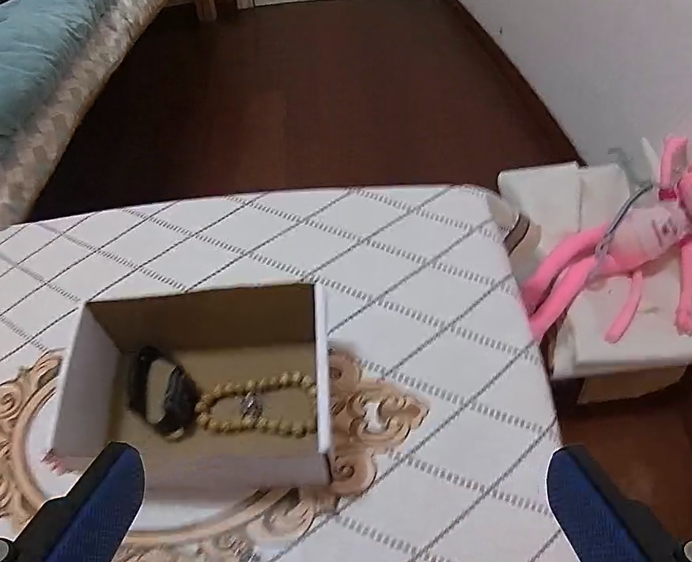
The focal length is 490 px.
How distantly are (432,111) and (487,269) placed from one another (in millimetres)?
1084

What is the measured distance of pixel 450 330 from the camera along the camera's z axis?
37.7 centimetres

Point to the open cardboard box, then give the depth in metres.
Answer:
(190,467), 0.259 metres

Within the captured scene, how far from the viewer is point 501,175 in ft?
2.847

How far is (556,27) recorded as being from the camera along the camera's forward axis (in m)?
1.076

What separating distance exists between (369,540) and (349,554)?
0.053 feet

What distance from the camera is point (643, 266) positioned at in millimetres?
719

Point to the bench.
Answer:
(428,372)

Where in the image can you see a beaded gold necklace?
[252, 404]

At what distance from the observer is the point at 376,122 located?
4.375 feet

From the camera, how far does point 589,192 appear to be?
0.803 meters

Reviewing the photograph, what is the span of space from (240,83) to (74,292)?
128.6cm

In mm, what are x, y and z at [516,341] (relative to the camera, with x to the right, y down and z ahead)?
(135, 47, 368)

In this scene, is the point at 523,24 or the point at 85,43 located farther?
the point at 523,24

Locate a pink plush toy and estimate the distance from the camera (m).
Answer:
(641, 246), 0.688 m

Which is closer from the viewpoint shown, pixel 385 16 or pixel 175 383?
pixel 175 383

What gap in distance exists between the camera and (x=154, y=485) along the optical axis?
294 millimetres

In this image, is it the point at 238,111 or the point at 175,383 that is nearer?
the point at 175,383

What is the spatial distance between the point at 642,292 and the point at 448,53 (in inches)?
49.46

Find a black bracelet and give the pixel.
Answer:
(163, 396)

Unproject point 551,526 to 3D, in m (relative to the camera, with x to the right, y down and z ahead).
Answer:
(0.138, 0.162, 0.276)

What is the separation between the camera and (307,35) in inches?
68.61
